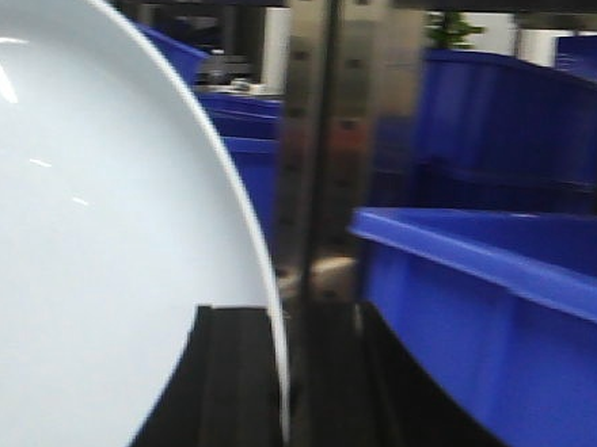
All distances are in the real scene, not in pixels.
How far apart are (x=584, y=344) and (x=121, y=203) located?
226mm

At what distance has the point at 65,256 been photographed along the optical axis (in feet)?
0.54

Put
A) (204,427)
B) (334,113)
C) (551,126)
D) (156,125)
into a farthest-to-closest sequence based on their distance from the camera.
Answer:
(551,126) > (334,113) > (156,125) > (204,427)

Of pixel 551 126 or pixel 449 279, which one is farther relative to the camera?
pixel 551 126

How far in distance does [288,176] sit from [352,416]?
548 millimetres

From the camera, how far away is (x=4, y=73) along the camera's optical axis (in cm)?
16.5

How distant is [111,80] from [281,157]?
1.577 feet

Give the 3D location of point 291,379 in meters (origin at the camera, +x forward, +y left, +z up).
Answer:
(0.099, 0.001, -0.022)

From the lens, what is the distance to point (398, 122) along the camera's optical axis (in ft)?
1.83

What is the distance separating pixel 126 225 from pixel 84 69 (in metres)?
0.04

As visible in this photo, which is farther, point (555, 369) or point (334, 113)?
point (334, 113)

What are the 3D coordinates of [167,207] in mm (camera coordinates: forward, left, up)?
(159, 31, 4)

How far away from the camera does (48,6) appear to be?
15.3cm

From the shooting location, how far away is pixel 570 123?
1002 millimetres

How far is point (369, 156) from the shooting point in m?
0.56

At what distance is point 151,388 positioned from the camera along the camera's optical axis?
0.17 m

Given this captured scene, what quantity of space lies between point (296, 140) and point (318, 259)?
0.11m

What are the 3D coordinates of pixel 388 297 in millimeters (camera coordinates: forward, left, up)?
(426, -56, -46)

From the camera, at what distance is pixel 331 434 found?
0.09 m

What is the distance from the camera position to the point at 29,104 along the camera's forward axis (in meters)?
0.16

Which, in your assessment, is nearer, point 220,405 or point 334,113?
point 220,405

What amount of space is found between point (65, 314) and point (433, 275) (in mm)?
258

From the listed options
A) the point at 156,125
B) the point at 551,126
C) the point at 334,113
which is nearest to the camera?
the point at 156,125
